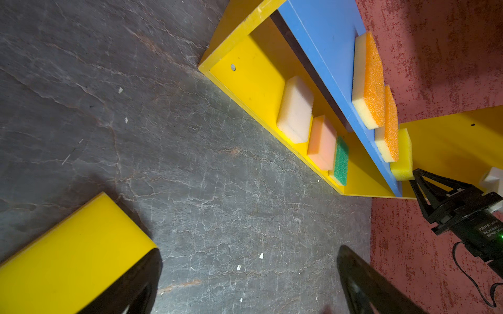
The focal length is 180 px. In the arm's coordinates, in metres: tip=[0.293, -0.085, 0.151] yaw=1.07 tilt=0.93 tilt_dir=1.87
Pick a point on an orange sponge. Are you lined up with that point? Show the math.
Orange sponge: pixel (367, 99)
Spot straight below the gripper: (160, 220)
Gap right in the picture ≈ 0.186 m
Gap up in the picture ≈ 0.134 m
Picture right, in the arm's axes = (cos(yaw), sin(yaw)) = (cos(1.07), sin(1.07)) = (0.480, 0.877)
Picture up, in the arm's axes = (-sin(yaw), cos(yaw)) = (-0.877, 0.480)
Move = gap right * picture right + gap up * picture up = 0.186 * (0.480, 0.877) + 0.134 * (-0.877, 0.480) = (-0.028, 0.227) m
Goal = tip + move = (0.293, -0.085) + (-0.028, 0.227) = (0.265, 0.142) m
Distance to move = sqrt((-0.028)^2 + 0.227^2) = 0.229 m
Lined up (within 0.02 m)? 0.229 >= 0.02, so no
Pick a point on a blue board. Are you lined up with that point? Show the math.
Blue board: pixel (325, 23)
Spot straight below the gripper: (160, 220)
Gap right in the picture ≈ 0.114 m
Gap up in the picture ≈ 0.202 m
Picture right, in the arm's axes = (cos(yaw), sin(yaw)) = (cos(1.07), sin(1.07)) = (0.480, 0.877)
Picture up, in the arm's axes = (-sin(yaw), cos(yaw)) = (-0.877, 0.480)
Move = gap right * picture right + gap up * picture up = 0.114 * (0.480, 0.877) + 0.202 * (-0.877, 0.480) = (-0.122, 0.197) m
Goal = tip + move = (0.293, -0.085) + (-0.122, 0.197) = (0.171, 0.112) m
Distance to move = sqrt((-0.122)^2 + 0.197^2) = 0.232 m
Lined up (within 0.02 m)? 0.232 >= 0.02, so no
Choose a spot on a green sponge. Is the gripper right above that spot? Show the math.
Green sponge: pixel (338, 173)
Spot straight below the gripper: (160, 220)
Gap right in the picture ≈ 0.421 m
Gap up in the picture ≈ 0.060 m
Picture right, in the arm's axes = (cos(yaw), sin(yaw)) = (cos(1.07), sin(1.07)) = (0.480, 0.877)
Picture up, in the arm's axes = (-sin(yaw), cos(yaw)) = (-0.877, 0.480)
Move = gap right * picture right + gap up * picture up = 0.421 * (0.480, 0.877) + 0.060 * (-0.877, 0.480) = (0.149, 0.398) m
Goal = tip + move = (0.293, -0.085) + (0.149, 0.398) = (0.442, 0.313) m
Distance to move = sqrt(0.149^2 + 0.398^2) = 0.425 m
Lined up (within 0.02 m)? 0.425 >= 0.02, so no
